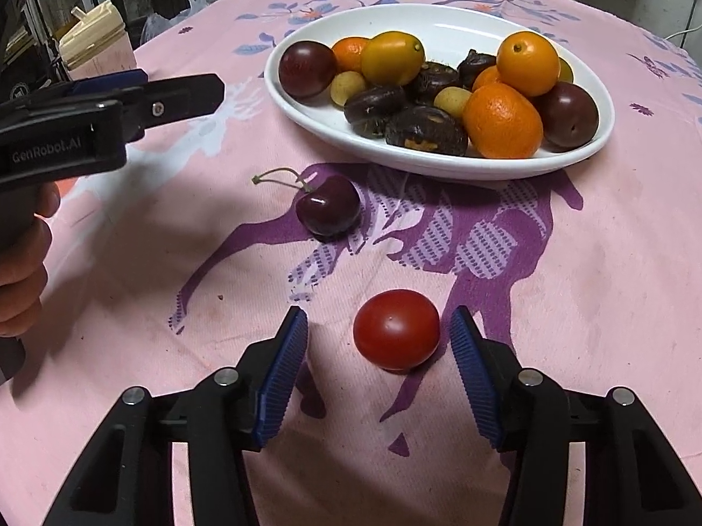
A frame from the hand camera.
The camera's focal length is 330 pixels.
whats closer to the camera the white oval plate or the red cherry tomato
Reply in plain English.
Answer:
The red cherry tomato, it seems.
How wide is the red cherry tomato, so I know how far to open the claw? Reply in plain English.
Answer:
I'd put it at 3.0 cm.
